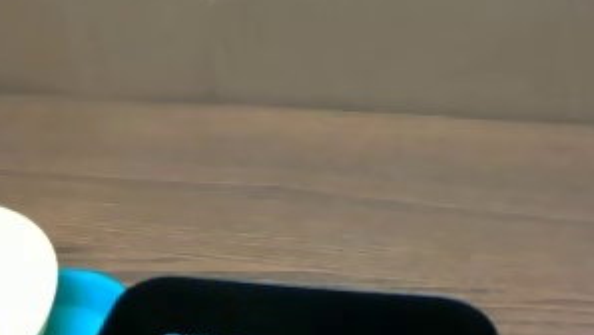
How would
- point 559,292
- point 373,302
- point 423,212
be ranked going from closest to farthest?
point 373,302, point 559,292, point 423,212

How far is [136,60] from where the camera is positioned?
64.8cm

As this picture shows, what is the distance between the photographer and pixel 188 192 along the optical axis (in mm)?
504

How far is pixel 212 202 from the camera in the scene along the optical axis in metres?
0.489

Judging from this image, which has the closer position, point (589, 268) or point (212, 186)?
point (589, 268)

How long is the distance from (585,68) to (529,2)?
8.2cm

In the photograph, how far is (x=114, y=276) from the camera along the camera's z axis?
0.411 m

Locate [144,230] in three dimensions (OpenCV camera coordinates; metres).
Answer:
(-0.108, 0.044, 0.457)

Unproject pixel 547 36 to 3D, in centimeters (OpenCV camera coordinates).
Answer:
(22.1, -11.6, 57.3)

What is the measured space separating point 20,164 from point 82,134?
2.62 inches

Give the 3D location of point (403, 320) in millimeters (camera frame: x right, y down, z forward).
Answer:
(53, 75, 330)

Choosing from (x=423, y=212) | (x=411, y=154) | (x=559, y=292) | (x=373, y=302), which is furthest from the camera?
(x=411, y=154)

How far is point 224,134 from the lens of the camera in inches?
23.28

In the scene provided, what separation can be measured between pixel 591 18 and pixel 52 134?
1.615 ft

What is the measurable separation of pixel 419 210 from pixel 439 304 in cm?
16.3

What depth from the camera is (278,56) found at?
2.044 ft

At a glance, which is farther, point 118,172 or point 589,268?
point 118,172

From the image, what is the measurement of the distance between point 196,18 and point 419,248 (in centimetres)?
31.9

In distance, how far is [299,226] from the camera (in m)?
0.462

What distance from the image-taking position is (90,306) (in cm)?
36.9

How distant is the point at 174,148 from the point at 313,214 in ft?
0.524

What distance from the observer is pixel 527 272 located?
416 mm

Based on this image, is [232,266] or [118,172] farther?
[118,172]
